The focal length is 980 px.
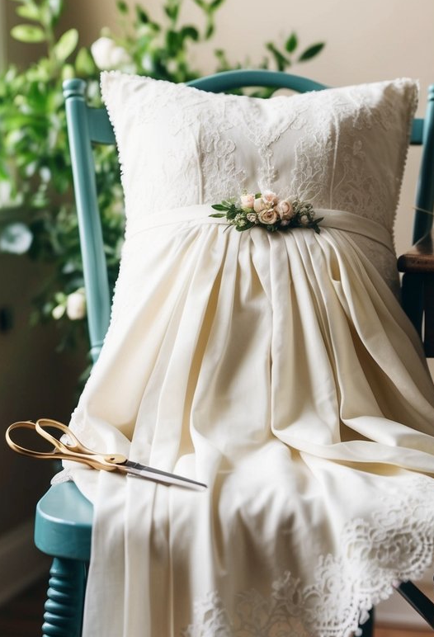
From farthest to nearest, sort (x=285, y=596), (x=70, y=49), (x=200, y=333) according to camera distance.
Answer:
(x=70, y=49) → (x=200, y=333) → (x=285, y=596)

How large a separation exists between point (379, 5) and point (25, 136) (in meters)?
0.78

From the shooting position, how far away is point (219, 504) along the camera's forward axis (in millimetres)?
1074

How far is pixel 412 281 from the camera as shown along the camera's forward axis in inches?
58.5

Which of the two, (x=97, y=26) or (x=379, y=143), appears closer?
(x=379, y=143)

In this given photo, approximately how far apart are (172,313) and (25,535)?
1191 millimetres

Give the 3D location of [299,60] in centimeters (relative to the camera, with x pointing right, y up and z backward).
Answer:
(16, 51, -193)

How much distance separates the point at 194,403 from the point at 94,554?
242 mm

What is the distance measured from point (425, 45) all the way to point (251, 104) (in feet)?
2.43

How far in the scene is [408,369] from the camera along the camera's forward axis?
1.32 meters

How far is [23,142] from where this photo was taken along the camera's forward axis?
6.35 ft

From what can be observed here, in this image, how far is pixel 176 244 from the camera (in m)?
1.35

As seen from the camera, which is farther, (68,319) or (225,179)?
(68,319)

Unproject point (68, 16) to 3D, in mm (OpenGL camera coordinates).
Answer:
(-346, 700, -2271)

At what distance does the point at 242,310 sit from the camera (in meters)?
1.32

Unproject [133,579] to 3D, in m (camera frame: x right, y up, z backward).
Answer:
(-0.09, -0.28, -1.06)

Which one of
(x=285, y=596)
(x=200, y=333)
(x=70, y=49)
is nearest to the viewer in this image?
(x=285, y=596)

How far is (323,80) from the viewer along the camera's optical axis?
81.9 inches

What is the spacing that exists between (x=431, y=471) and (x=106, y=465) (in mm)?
376

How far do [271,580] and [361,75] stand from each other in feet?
4.26

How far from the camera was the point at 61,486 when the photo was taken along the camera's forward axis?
1.21 metres

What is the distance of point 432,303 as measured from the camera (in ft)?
4.23
